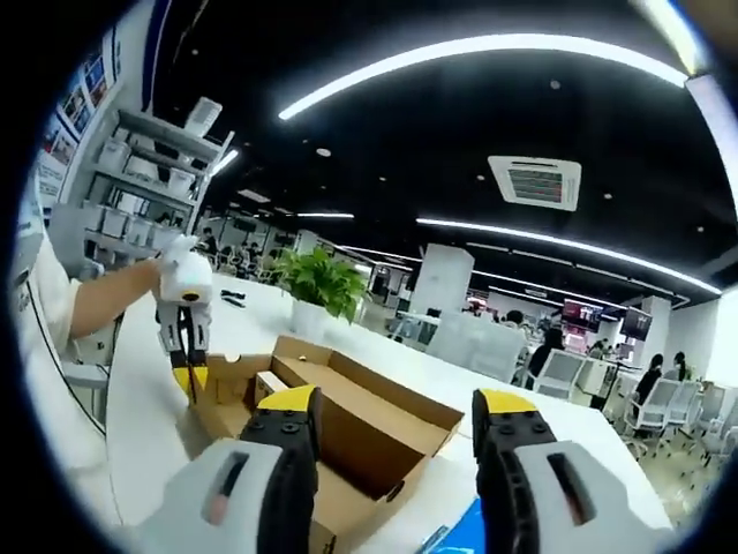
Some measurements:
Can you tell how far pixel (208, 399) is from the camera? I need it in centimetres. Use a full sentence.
Pixel (208, 399) has a depth from the camera of 25.3 centimetres.

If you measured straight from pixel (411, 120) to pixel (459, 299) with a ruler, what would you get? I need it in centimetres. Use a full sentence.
The vector from pixel (411, 120) to pixel (459, 299) has a length of 364.0 centimetres.

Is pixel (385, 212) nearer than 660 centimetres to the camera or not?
Yes.

